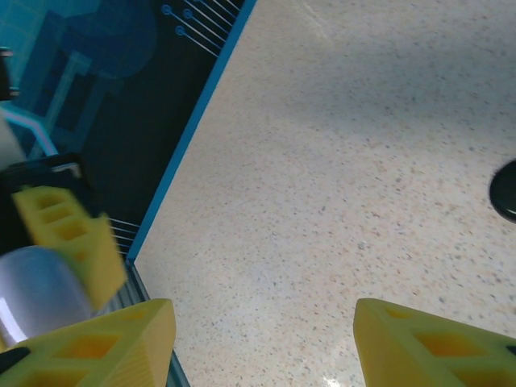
- the case seen at (36,294) in-plane end effector correction: Left 0.066 meters and up 0.007 meters.
- range to the case seen at (36,294): 0.090 meters.
